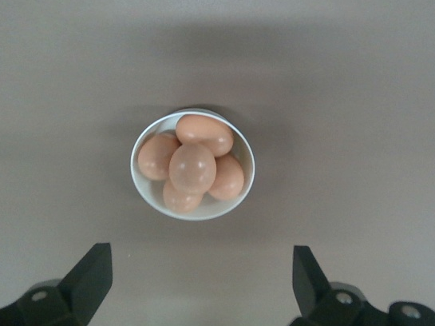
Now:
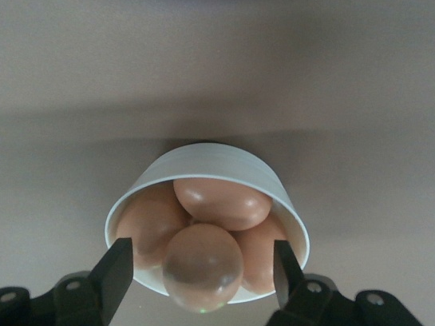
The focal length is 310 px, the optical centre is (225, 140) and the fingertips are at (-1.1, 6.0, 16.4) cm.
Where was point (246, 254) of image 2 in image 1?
[218, 175]
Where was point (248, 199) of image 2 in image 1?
[221, 134]
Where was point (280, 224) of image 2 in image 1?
[239, 163]
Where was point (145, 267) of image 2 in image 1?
[152, 178]
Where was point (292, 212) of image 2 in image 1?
[247, 145]
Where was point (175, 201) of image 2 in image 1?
[175, 142]
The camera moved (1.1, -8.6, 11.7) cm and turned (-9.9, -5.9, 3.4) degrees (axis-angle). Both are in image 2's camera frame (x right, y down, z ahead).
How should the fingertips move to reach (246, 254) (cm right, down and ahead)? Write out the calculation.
In image 1: (218, 175)
Lens distortion: small
Corrected for the turn = (218, 175) rotated by (9.9, 5.9, -3.4) degrees = (250, 121)
Shift in y = 121 − 254 = -133 px
Pixels from centre = 121 − 140 = -19 px
Depth = (focal length × move down − pixels from centre × move ahead) / shift = (310 × (-8.6) − (-19) × 11.7) / (-133) = (-2666 − (-222.3)) / (-133) = -2443.7 / (-133) = 18.4 cm
Right of the camera = (x − centre x) × depth / focal length = (246 − 225) × 18.4 / 310 = 1.2 cm
Down from the camera = (y − centre y) × depth / focal length = (254 − 140) × 18.4 / 310 = 6.8 cm
From the fingertips = (right, down, depth) − fingertips = (1.2, 6.8, 18.4) − (-1.1, 6.0, 16.4) = (2.3, 0.8, 2.0) cm
If I closed now, would that point be between the fingertips? no
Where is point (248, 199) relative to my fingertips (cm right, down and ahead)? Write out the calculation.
In image 1: (221, 134)
Lens distortion: small
Corrected for the turn = (221, 134) rotated by (9.9, 5.9, -3.4) degrees = (251, 79)
Shift in y = 79 − 199 = -120 px
Pixels from centre = 79 − 140 = -61 px
Depth = (focal length × move down − pixels from centre × move ahead) / shift = (310 × (-8.6) − (-61) × 11.7) / (-120) = (-2666 − (-713.7)) / (-120) = -1952.3 / (-120) = 16.3 cm
Right of the camera = (x − centre x) × depth / focal length = (248 − 225) × 16.3 / 310 = 1.2 cm
Down from the camera = (y − centre y) × depth / focal length = (199 − 140) × 16.3 / 310 = 3.1 cm
From the fingertips = (right, down, depth) − fingertips = (1.2, 3.1, 16.3) − (-1.1, 6.0, 16.4) = (2.3, -2.9, -0.1) cm
If I closed now, would that point be between the fingertips? no
